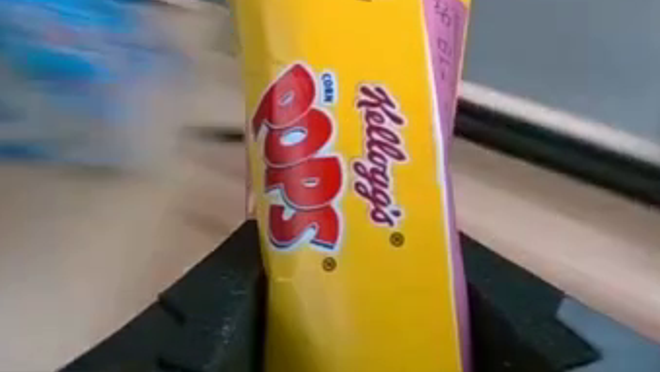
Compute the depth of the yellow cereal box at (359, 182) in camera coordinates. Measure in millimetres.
79 mm

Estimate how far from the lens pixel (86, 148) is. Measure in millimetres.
291 mm

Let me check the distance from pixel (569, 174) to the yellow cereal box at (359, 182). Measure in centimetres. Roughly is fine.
36 cm

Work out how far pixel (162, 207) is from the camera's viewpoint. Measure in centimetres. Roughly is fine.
33 cm

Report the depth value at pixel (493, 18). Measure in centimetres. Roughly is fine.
159 cm

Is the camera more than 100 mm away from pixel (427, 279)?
no

